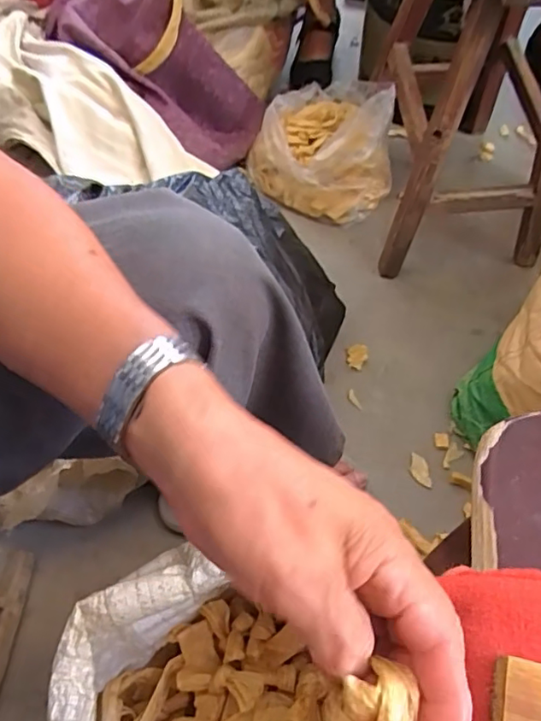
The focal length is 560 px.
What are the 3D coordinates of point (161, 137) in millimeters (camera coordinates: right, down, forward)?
(-200, -381, 1082)

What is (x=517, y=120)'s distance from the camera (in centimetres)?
122.3

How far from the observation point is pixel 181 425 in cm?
21.3

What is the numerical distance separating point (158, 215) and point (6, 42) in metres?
1.109

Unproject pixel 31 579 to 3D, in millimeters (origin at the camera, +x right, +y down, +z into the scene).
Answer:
(-318, 294, 685)

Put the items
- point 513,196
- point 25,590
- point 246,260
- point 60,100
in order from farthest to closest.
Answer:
point 60,100 > point 513,196 > point 25,590 > point 246,260

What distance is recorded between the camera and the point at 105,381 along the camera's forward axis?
24.2 cm

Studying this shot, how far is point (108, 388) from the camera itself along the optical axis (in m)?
0.239

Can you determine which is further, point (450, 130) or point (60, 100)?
point (60, 100)

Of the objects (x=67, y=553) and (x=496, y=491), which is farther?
(x=67, y=553)

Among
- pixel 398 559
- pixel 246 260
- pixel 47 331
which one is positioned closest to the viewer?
pixel 398 559

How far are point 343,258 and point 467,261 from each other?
220mm

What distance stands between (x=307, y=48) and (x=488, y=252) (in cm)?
56.9

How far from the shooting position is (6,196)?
0.288 metres

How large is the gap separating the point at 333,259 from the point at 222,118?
0.367 meters

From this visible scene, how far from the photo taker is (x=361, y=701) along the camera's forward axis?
7.22 inches

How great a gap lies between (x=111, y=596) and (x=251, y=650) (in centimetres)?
17.2

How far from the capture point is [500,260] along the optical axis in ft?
3.379

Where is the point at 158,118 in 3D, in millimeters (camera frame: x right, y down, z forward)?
(-203, -413, 1082)

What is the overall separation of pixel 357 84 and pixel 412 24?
0.126 metres

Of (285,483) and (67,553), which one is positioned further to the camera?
(67,553)

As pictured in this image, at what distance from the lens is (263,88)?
1191mm

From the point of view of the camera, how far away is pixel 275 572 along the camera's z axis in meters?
0.177
